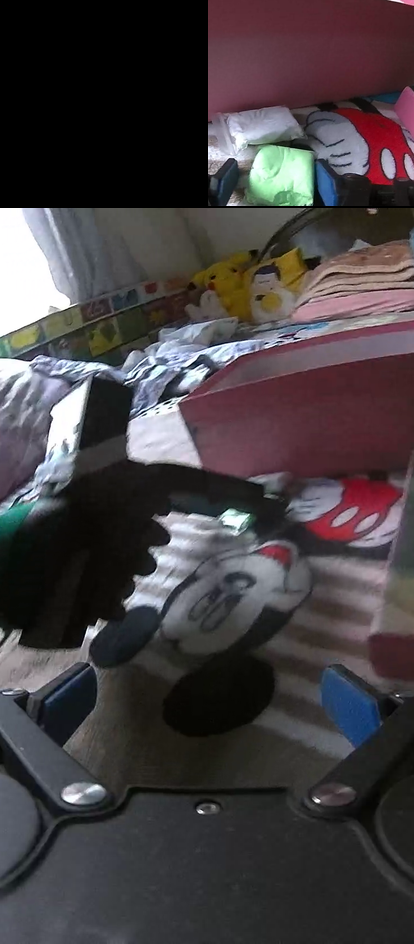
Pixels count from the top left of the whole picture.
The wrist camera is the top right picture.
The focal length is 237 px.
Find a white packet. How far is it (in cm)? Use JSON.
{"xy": [261, 129], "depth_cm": 16.2}
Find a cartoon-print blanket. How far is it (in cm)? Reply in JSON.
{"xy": [369, 137], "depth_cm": 18.8}
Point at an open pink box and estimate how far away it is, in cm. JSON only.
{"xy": [293, 48], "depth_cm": 16.0}
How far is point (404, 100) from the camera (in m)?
0.208
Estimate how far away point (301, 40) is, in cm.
15.7
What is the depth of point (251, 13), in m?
0.133
